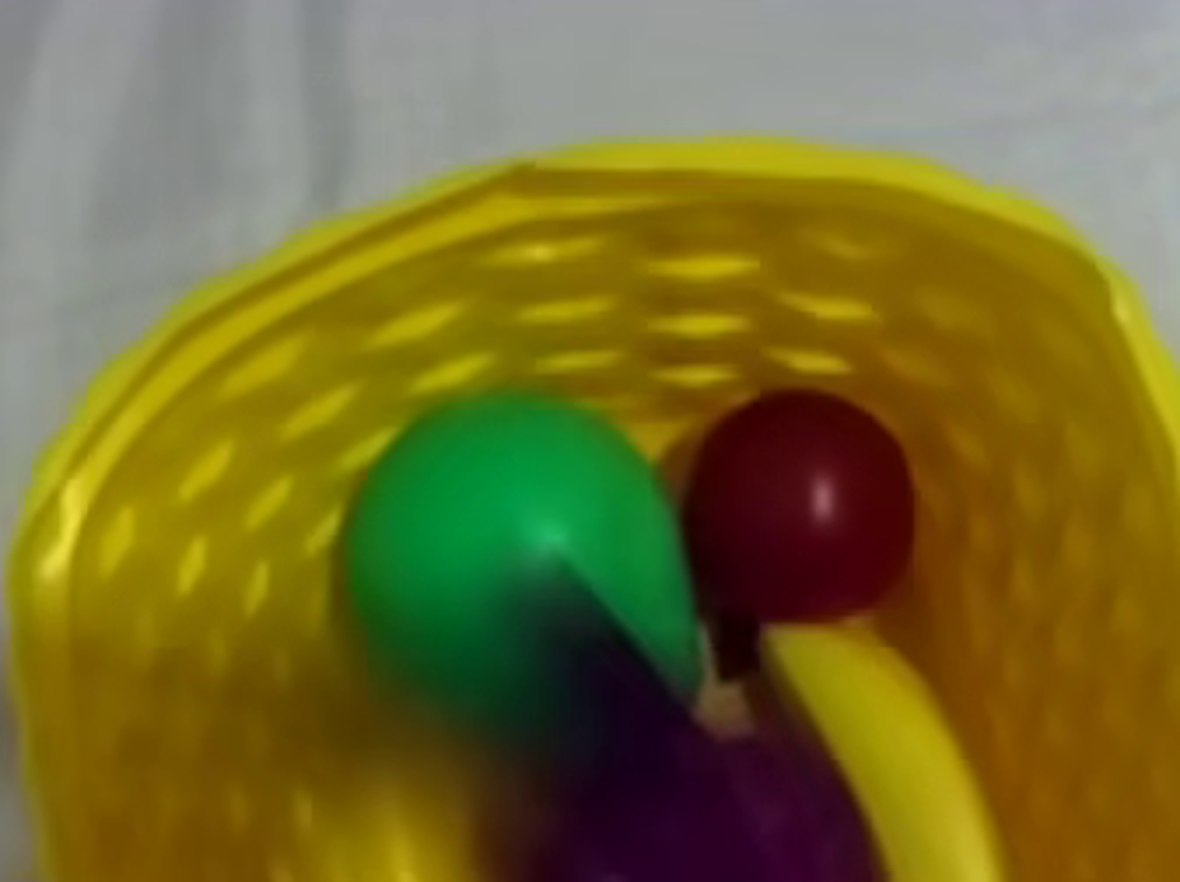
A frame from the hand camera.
Prompt: In the image, should the small red fruit at (800, 502) move up or down to reach the yellow basket at (295, 309)?
Response: up

Prompt: What 3D move in camera directions (left/right, up/down, forward/back) takes the banana at (929, 852) to the position of the green pear at (481, 572)? Answer in centimeters. Count right and down and forward as positive.
Response: [-8.6, -5.3, -1.7]

Prompt: With an aperture of 3.4cm, is the gripper wide enough for the small red fruit at (800, 502)?
Response: No.

Prompt: For a robot that picked up the green pear, which way would it carry it to reach the yellow basket at (295, 309), left or right in the frame?
Response: left

Prompt: If the small red fruit at (800, 502) were picked up and set down at the yellow basket at (295, 309), which way would it have moved across the image: left or right?
Response: left

